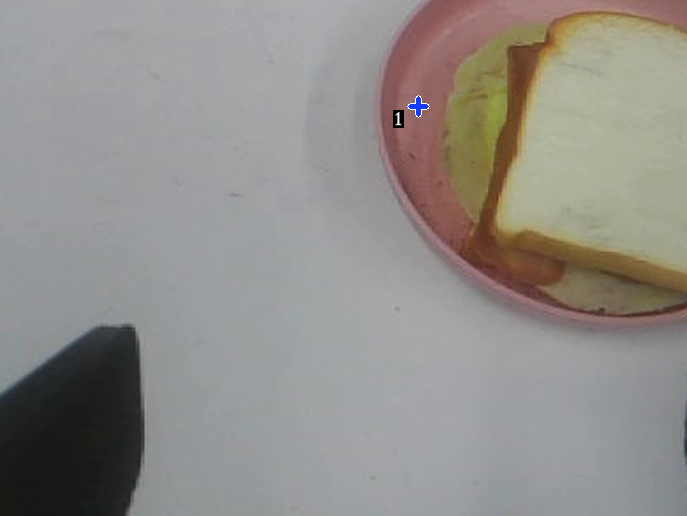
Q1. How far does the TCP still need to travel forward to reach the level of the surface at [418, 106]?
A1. 329 mm

